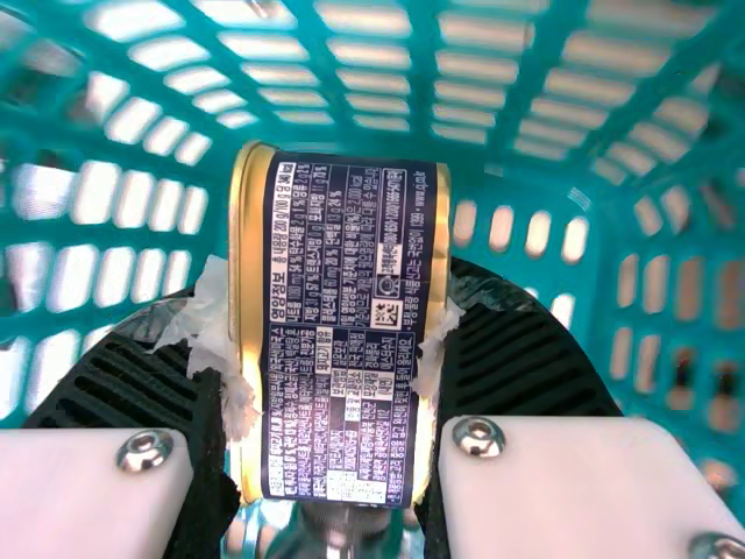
The length of the can is about 80 mm.
Measured across, the can comes to 46 mm.
Between the can and the teal basket, the one that lies farther from the camera is the teal basket.
